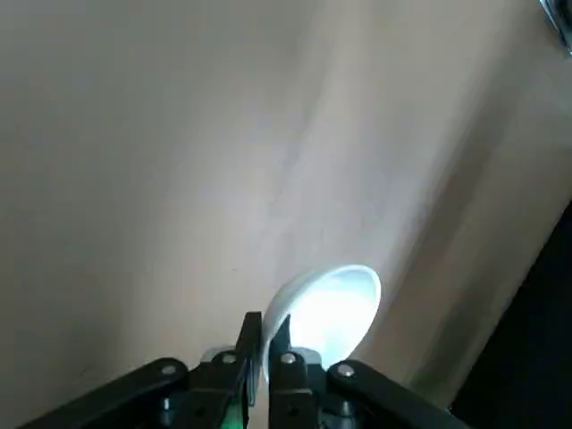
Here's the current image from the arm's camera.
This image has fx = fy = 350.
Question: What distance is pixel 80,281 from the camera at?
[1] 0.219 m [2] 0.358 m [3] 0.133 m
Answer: [2] 0.358 m

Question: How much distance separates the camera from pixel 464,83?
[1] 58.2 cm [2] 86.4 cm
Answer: [1] 58.2 cm

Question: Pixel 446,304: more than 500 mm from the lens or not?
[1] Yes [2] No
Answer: [1] Yes

